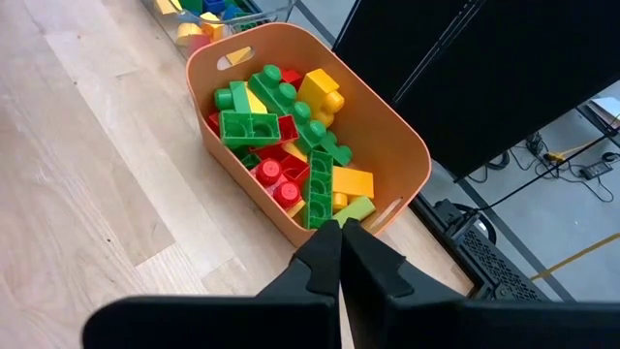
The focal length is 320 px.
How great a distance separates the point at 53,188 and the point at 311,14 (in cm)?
202.0

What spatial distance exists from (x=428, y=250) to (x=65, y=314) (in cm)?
43.6

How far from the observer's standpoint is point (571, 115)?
2403 mm

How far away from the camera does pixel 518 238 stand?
5.494 ft

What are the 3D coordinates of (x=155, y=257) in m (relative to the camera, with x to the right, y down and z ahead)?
(-0.171, 0.090, 0.342)

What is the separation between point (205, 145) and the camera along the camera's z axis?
0.416 meters

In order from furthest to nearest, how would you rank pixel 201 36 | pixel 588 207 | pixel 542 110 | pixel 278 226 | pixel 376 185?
pixel 588 207 → pixel 542 110 → pixel 201 36 → pixel 376 185 → pixel 278 226

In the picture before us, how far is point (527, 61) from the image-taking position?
3.791 ft

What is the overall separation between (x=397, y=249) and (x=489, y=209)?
5.055 ft

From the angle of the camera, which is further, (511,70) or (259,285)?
(511,70)

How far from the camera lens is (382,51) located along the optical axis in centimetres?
156.5

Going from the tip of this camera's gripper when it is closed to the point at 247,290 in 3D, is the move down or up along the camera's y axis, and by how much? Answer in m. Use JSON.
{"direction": "down", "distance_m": 0.112}

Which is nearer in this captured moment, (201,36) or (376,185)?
(376,185)

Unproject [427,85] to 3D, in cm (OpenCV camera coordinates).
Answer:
(53.8, -41.4, 143.0)

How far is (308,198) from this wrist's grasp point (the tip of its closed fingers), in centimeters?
27.6

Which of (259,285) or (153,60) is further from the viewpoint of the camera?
(153,60)

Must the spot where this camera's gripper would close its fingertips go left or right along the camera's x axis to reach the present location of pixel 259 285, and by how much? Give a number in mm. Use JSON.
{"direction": "left", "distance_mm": 70}

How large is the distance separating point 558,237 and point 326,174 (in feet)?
6.544

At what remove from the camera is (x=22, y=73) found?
39.1 centimetres

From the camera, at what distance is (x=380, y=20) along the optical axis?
151.0 cm

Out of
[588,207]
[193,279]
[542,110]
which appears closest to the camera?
[193,279]

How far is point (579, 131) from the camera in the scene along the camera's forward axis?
2339mm

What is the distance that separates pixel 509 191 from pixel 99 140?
2038mm

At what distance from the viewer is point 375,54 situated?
1.606m

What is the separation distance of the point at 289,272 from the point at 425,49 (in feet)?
4.910

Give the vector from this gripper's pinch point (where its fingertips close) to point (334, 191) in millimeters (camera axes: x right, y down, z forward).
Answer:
(21, 2, 302)

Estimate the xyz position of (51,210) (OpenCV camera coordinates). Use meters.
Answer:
(-0.278, 0.038, 0.332)
